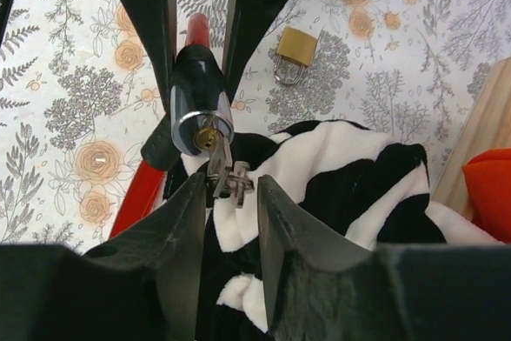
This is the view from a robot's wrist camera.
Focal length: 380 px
Tell me which of the black-and-white striped cloth and the brass padlock at x=298, y=43 sits nearer to the lens. the black-and-white striped cloth
What's the end-to-end length of the brass padlock at x=298, y=43 in inches? 2 inches
What's the 3D distance the brass padlock at x=298, y=43 to the black-and-white striped cloth at x=351, y=174 in inches? 6 inches
